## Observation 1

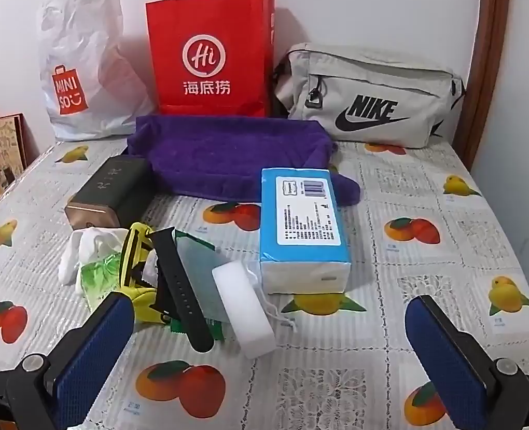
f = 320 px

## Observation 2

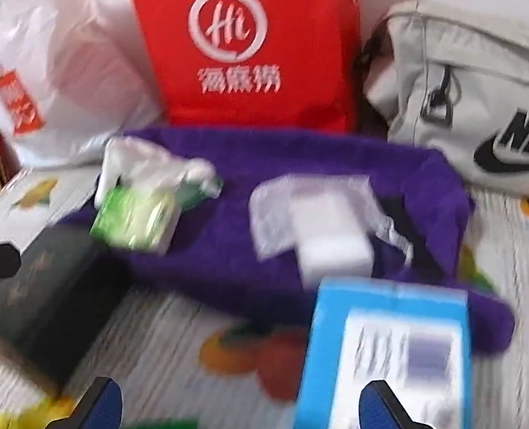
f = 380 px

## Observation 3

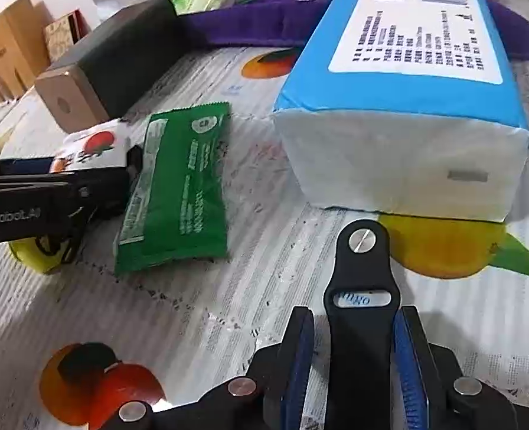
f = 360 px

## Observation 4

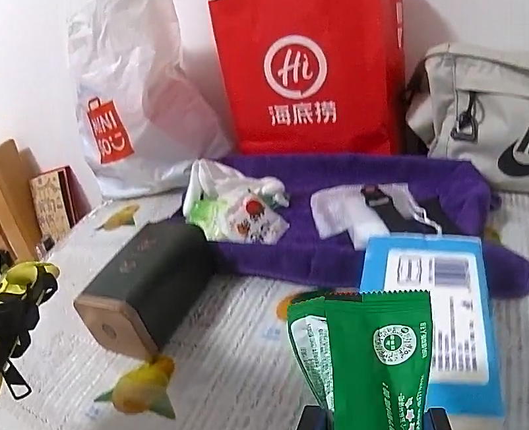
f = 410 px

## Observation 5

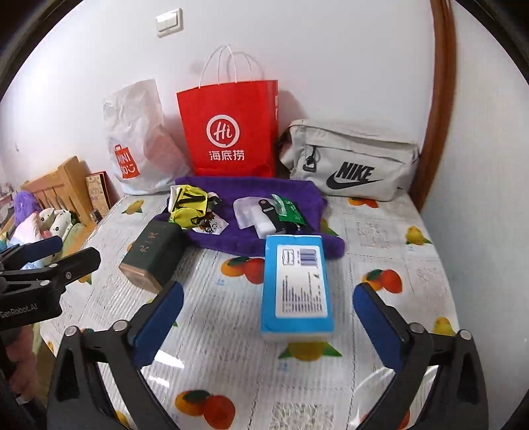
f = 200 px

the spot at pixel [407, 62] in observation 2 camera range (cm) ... 35
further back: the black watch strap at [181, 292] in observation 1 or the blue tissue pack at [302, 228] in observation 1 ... blue tissue pack
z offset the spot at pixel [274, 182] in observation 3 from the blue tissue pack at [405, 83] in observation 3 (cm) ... 7
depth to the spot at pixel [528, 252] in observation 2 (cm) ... 29
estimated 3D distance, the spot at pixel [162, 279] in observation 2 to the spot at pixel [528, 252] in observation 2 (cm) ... 32
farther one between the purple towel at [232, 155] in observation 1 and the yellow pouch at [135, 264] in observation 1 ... purple towel
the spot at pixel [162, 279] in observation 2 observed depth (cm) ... 28
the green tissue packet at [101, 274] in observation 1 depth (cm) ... 30
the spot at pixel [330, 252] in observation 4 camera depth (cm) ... 34
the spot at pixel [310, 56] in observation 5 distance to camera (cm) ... 39
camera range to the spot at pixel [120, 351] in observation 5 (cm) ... 5
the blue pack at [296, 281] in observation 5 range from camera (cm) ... 26
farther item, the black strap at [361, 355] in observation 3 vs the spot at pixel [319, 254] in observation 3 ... spot at pixel [319, 254] in observation 3
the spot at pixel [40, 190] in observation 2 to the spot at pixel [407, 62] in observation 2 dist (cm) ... 48
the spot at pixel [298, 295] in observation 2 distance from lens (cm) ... 24
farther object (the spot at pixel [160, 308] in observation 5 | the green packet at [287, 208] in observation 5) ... green packet at [287, 208] in observation 5
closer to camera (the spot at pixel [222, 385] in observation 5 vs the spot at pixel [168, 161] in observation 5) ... spot at pixel [222, 385] in observation 5
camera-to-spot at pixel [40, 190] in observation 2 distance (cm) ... 47
